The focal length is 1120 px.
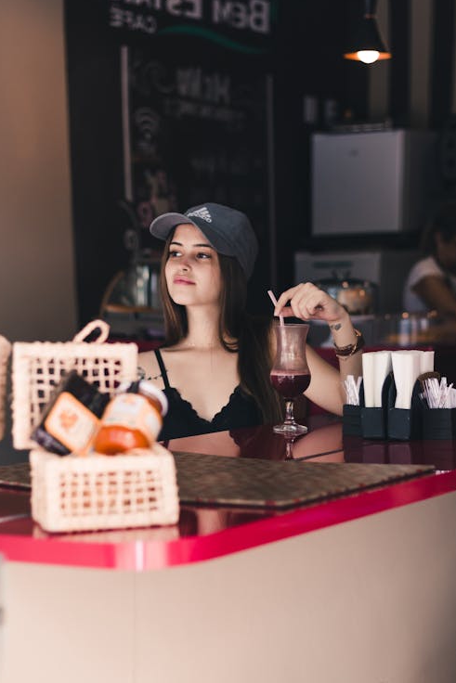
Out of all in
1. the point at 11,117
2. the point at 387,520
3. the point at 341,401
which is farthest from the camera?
the point at 11,117

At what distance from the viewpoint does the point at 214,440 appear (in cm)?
246

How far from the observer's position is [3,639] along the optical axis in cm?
157

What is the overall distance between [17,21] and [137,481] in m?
4.12

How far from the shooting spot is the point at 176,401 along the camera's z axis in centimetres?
298

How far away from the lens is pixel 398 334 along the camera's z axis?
504 centimetres

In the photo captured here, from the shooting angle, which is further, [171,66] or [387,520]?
[171,66]

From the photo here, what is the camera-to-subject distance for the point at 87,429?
160 cm

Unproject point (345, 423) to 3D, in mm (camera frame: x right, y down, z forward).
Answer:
(268, 188, 2567)

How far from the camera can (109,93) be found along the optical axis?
19.2 ft

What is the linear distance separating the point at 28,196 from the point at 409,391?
330cm

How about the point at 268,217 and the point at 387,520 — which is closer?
the point at 387,520

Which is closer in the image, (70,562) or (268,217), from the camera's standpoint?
(70,562)

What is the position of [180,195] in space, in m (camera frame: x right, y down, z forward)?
(-0.27, -0.83, 6.33)

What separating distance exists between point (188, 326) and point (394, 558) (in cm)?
102

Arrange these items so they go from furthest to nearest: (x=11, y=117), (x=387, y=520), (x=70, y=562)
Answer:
(x=11, y=117), (x=387, y=520), (x=70, y=562)

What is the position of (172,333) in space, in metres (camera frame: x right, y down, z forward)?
(-0.15, -0.02, 3.10)

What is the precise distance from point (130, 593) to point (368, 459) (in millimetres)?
642

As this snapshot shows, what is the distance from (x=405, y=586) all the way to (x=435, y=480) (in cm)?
49

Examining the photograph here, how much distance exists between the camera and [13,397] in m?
1.80

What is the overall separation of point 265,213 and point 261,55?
97 centimetres

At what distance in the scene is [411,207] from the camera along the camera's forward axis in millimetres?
7155

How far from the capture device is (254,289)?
684 cm
